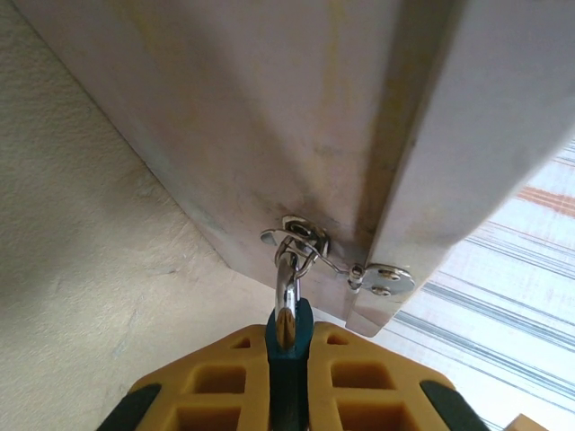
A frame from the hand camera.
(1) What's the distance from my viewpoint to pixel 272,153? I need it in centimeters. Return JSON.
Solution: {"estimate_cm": 6.3}
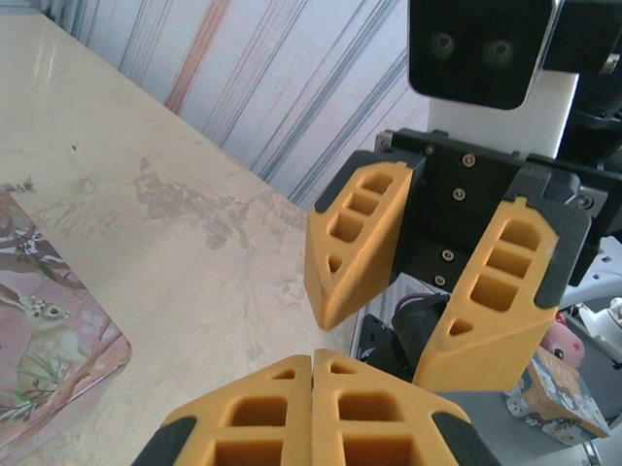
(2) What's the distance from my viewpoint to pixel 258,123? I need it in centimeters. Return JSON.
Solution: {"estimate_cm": 71.1}
